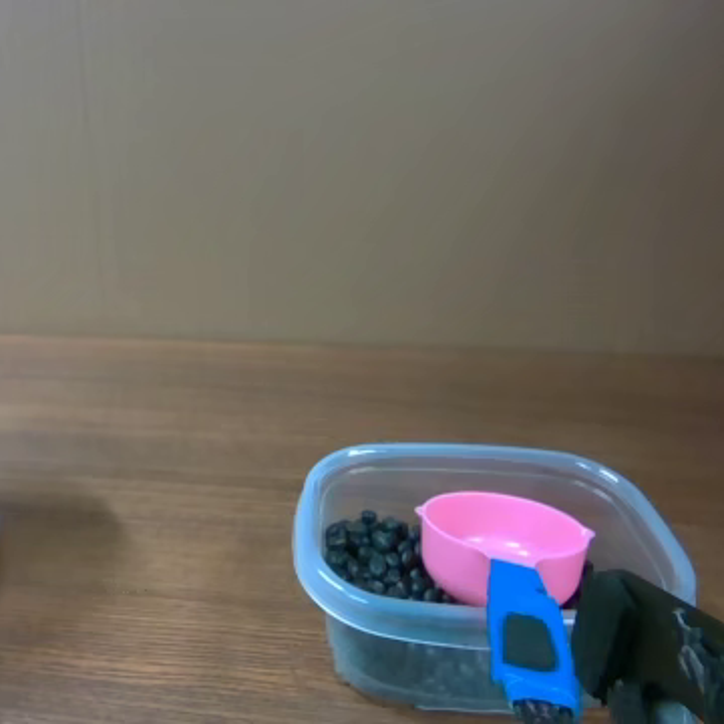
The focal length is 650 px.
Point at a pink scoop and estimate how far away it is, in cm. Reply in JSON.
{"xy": [483, 525], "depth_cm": 31.7}
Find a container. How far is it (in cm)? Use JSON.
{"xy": [409, 644], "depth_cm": 25.2}
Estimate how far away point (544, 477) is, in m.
0.33
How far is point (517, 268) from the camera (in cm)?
59.0
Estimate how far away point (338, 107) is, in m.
0.54
